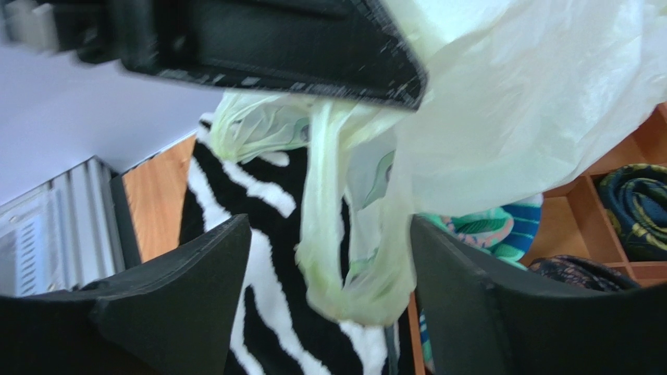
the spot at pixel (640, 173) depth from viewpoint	11 inches.
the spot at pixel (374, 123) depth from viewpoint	5 inches.
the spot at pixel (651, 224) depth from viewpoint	11 inches.
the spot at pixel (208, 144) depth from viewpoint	17 inches.
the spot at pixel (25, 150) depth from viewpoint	18 inches.
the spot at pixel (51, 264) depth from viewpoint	17 inches.
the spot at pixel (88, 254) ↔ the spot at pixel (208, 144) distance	8 inches.
